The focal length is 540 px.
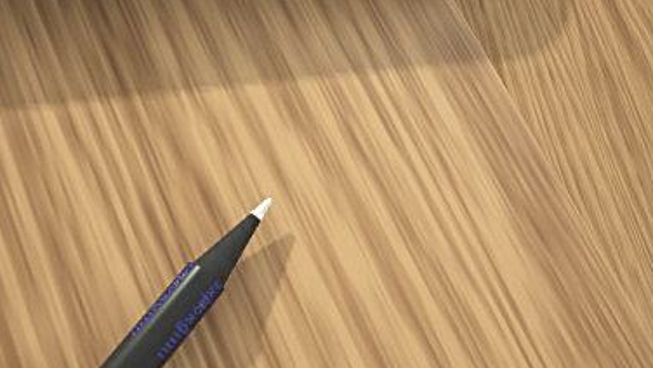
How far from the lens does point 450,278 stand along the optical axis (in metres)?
0.19

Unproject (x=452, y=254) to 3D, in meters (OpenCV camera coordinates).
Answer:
(0.045, 0.025, 0.196)

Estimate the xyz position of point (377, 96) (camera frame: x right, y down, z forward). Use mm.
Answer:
(20, -34, 211)

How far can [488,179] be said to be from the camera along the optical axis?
0.686 feet

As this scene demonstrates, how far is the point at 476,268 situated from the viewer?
0.642ft

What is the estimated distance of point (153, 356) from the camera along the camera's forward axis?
0.15 metres

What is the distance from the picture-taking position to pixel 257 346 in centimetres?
17.1

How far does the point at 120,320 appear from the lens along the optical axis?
0.541 ft

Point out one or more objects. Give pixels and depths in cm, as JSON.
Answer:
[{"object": "marker", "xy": [158, 334], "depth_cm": 15.3}]

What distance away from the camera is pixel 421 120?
0.21 metres

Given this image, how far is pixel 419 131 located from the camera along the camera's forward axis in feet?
0.69
